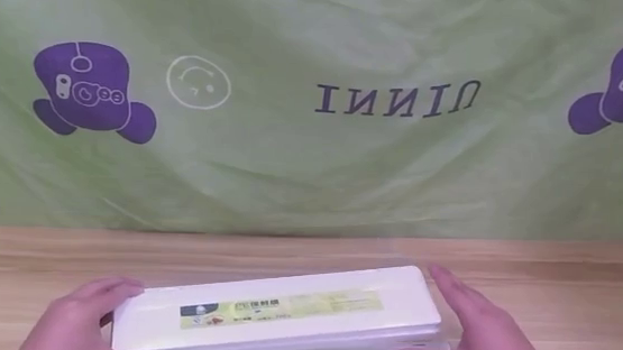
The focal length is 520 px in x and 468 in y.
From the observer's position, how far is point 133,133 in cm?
60.0

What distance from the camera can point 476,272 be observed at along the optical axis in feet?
2.43

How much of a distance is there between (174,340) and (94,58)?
1.090 feet

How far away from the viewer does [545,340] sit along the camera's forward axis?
0.65 m

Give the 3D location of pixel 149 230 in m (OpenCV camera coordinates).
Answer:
(-0.242, 0.091, 0.754)

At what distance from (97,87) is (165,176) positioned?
158 mm

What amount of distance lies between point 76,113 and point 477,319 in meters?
0.48

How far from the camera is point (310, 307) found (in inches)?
20.82

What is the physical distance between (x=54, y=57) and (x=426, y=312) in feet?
1.57

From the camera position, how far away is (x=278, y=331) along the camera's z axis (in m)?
0.51

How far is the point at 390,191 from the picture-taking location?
0.71m

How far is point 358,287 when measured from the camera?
559mm

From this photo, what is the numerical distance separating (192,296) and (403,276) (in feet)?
0.76

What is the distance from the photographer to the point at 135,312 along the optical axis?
0.50 metres

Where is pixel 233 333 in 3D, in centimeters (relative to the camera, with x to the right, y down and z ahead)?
(-7.9, 17.8, 50.8)

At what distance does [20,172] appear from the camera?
66.3 cm

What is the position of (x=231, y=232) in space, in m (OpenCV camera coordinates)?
(-0.118, 0.095, 0.763)
